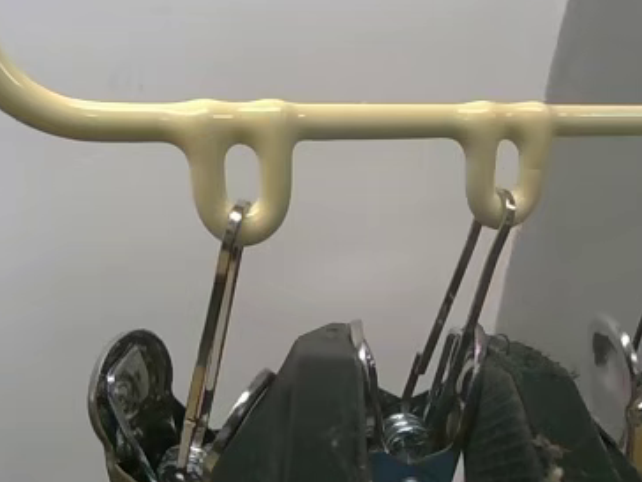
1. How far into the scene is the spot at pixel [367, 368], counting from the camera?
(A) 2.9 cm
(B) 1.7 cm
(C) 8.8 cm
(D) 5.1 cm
C
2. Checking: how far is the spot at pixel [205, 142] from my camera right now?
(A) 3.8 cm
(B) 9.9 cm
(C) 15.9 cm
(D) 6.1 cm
B
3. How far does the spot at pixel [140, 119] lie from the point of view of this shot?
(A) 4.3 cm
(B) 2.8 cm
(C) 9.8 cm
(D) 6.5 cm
C
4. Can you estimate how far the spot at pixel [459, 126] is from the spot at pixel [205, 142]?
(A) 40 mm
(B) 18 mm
A
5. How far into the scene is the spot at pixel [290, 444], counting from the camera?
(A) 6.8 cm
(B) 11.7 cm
A
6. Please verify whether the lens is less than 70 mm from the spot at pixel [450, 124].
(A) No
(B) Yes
A
